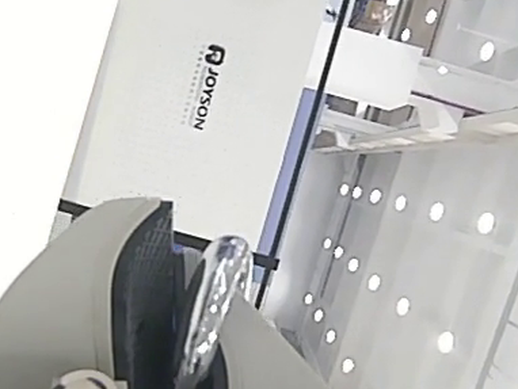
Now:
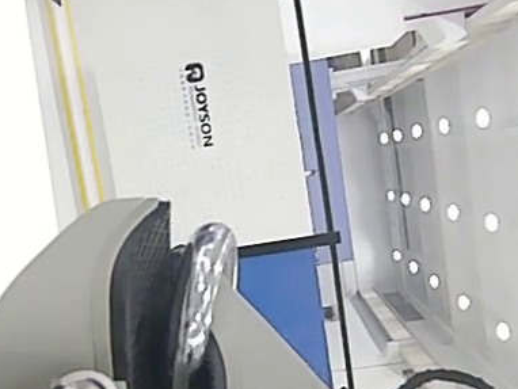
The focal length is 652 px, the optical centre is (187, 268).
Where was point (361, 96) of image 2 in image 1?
[341, 143]
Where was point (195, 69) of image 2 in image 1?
[217, 52]
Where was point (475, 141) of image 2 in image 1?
[420, 229]
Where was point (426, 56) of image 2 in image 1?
[414, 134]
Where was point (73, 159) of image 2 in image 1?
hidden
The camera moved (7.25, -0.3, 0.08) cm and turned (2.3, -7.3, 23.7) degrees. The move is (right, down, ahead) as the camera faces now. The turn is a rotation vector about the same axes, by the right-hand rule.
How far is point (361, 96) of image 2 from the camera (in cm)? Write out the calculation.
Same point in image 1: (341, 143)
Lens distortion: small
Without the rotation = (341, 143) rotated by (-2.3, 7.3, -23.7) degrees = (367, 96)
Shift in x = 367 − 361 = 6 px, too small to triangulate
Depth ≈ 745.4 cm
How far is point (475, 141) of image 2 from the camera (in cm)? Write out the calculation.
Same point in image 1: (420, 229)
Lens distortion: small
Without the rotation = (420, 229) rotated by (-2.3, 7.3, -23.7) degrees = (482, 141)
Shift in x = 482 − 475 = 7 px, too small to triangulate
Depth ≈ 669.8 cm
